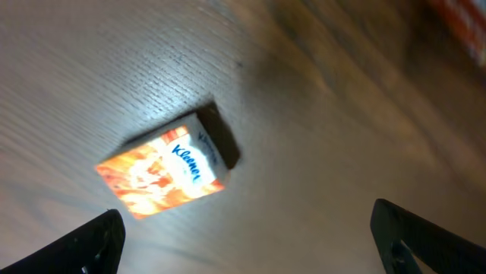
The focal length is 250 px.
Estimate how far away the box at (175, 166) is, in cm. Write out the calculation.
Actual size ≈ 7.5 cm
Edge pixels: (118, 198), (214, 146)
Size in pixels = √((214 - 118)² + (198 - 146)²) = 109 px
Depth = focal length × actual size / size in pixels = 250 × 7.5 / 109 = 17.2 cm
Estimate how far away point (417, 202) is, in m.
0.178
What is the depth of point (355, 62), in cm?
14.5
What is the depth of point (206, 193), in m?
0.162
